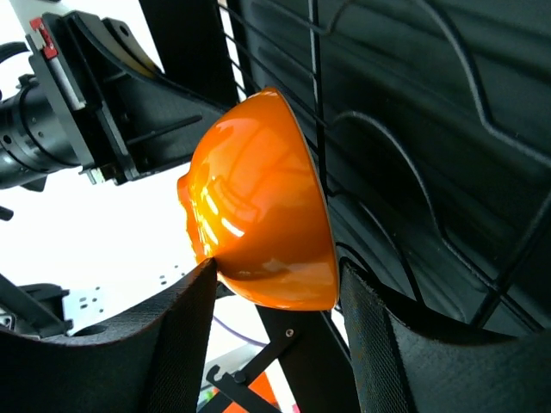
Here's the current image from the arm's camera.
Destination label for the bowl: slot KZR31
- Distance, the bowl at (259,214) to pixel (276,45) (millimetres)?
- 139 mm
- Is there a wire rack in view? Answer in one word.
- Yes
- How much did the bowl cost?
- Can't tell from the photo.
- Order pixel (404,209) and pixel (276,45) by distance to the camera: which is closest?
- Pixel (404,209)
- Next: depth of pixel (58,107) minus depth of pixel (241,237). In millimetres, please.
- 64 mm
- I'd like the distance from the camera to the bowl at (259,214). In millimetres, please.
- 127 mm
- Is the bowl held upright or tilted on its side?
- The bowl is tilted on its side.
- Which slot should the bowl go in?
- Slot KZR31
